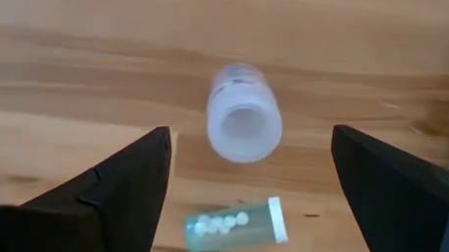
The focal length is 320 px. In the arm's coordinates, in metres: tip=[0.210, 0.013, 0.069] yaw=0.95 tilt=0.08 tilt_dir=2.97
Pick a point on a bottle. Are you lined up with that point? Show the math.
Bottle: at (244, 124)
Where the gripper would land: (253, 114)
Gap right in the image: about -0.003 m
Gap up in the image: about -0.004 m
Image right, in the arm's axes = (cos(yaw), sin(yaw)) = (cos(0.95), sin(0.95)) = (0.582, 0.813)
Image up, in the arm's axes = (-sin(yaw), cos(yaw)) = (-0.813, 0.582)
Move = gap right * image right + gap up * image up = -0.003 * (0.582, 0.813) + (-0.004) * (-0.813, 0.582) = (0.002, -0.005) m
New position = tip + move = (0.210, 0.013) + (0.002, -0.005) = (0.212, 0.008) m
Distance to move = sqrt(0.002^2 + (-0.005)^2) = 0.005 m
Lined up (within 0.02 m)? 0.005 < 0.02, so yes
